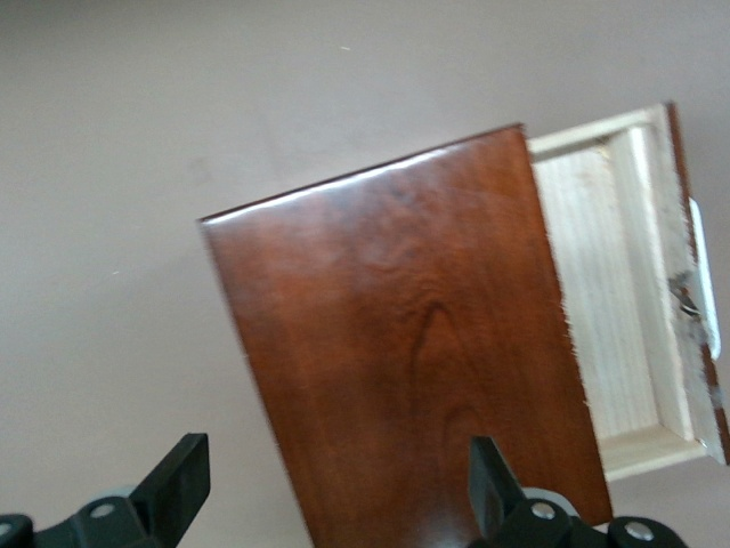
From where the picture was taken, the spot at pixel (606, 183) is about 16.7 in away.
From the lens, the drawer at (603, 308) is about 17.4 in away.
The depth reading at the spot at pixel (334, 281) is 13.5 in.
